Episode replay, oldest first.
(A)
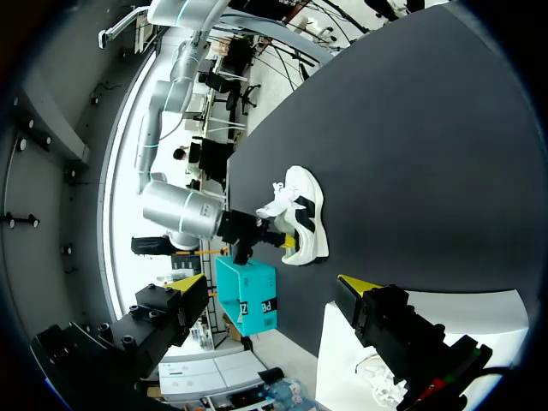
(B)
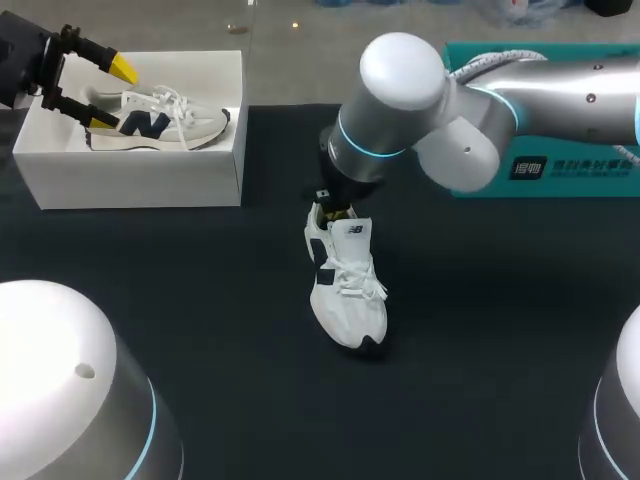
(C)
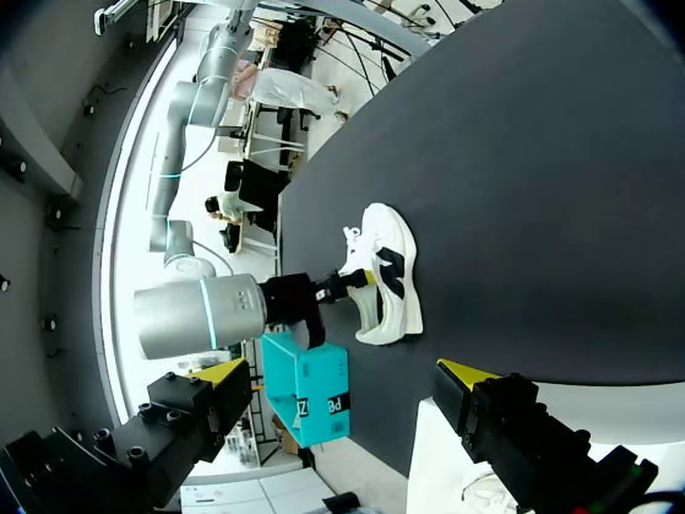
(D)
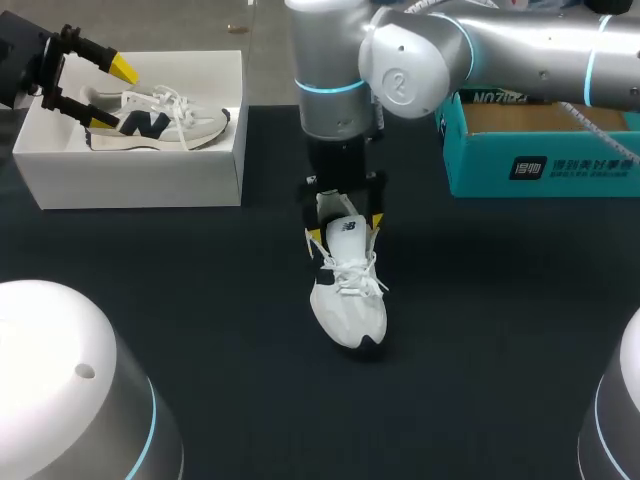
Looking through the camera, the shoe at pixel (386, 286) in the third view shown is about 44.8 centimeters away.
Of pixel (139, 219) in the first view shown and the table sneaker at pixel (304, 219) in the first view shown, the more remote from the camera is pixel (139, 219) in the first view shown.
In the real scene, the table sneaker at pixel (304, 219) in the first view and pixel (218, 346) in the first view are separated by 367.6 centimeters, point to point.
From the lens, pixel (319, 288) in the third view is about 40.0 centimeters away.
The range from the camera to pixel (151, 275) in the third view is 270.3 centimeters.
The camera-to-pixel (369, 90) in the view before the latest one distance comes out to 198.7 centimeters.
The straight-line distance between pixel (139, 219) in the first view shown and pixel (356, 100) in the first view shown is 360.1 centimeters.
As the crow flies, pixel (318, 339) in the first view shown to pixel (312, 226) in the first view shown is 37.7 centimeters.
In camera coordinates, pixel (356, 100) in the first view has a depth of 37.2 centimeters.
